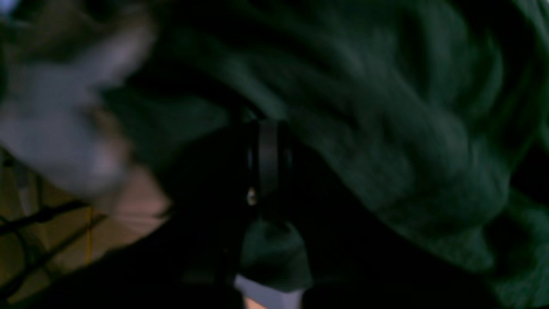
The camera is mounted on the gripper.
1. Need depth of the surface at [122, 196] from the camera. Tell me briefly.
The surface at [122, 196] sits about 18.4 centimetres away.
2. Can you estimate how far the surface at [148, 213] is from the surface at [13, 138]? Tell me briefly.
12.9 centimetres or so.
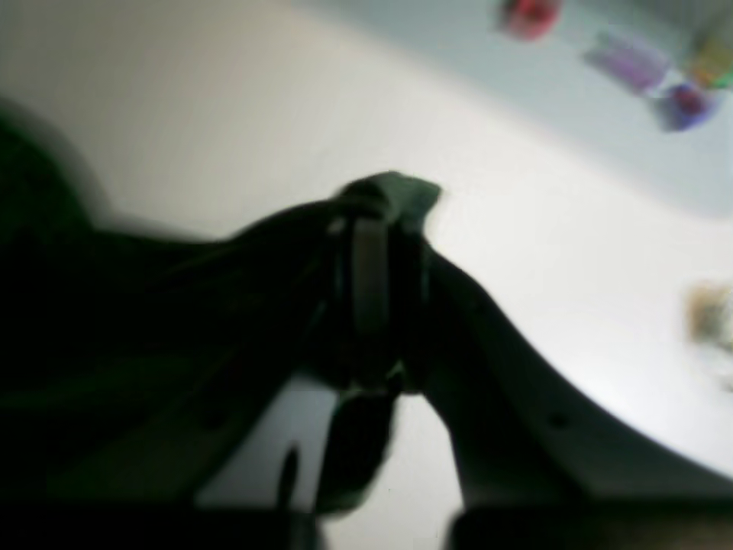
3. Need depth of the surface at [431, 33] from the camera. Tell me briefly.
The surface at [431, 33] sits about 39.1 centimetres away.
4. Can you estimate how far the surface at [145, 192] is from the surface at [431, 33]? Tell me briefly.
29.0 centimetres or so.
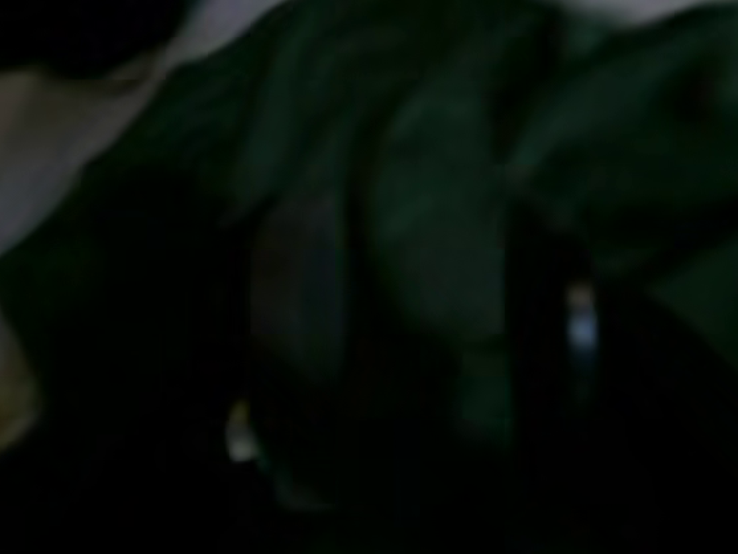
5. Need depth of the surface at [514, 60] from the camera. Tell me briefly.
The surface at [514, 60] sits about 17.8 centimetres away.
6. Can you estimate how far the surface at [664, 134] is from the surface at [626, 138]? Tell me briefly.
0.9 centimetres or so.
